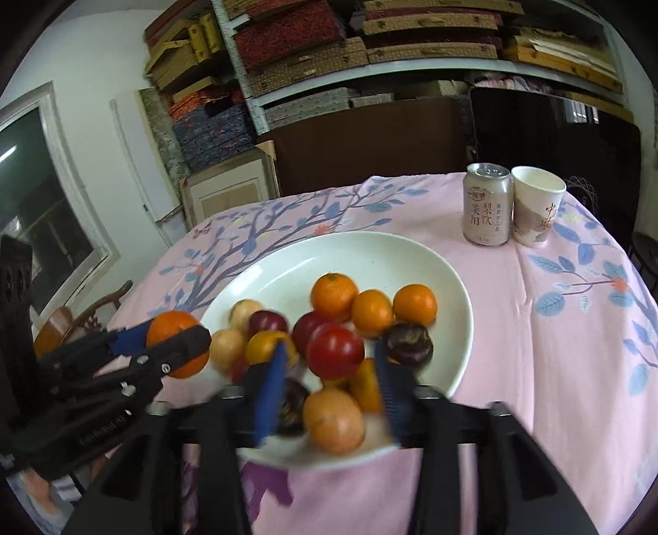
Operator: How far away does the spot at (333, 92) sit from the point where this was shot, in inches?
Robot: 34.4 in
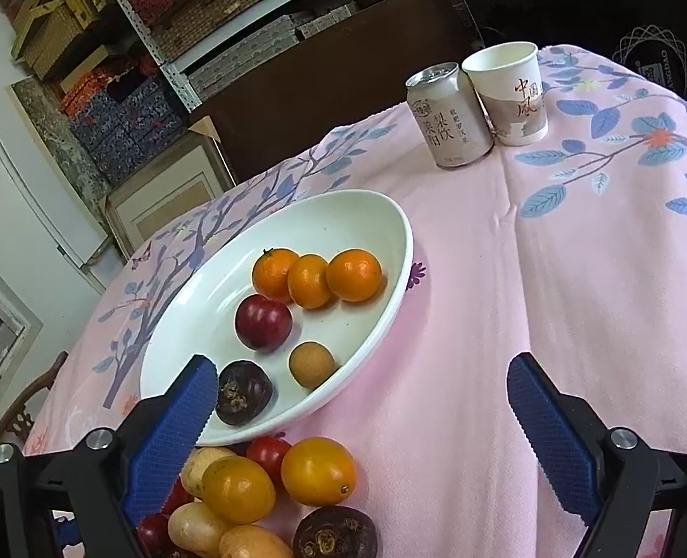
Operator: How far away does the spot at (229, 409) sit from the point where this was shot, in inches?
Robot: 9.2 in
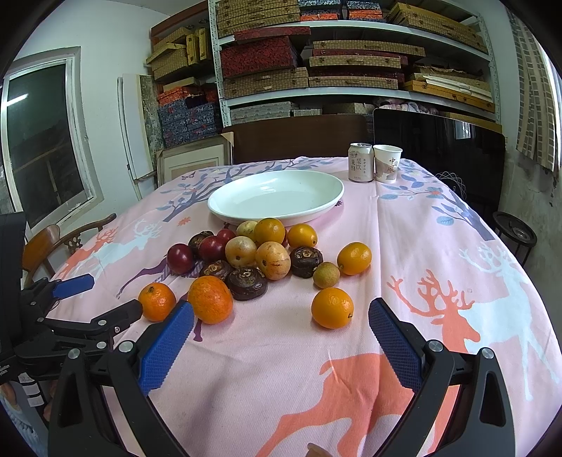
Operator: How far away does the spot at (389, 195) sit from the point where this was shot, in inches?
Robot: 15.6 in
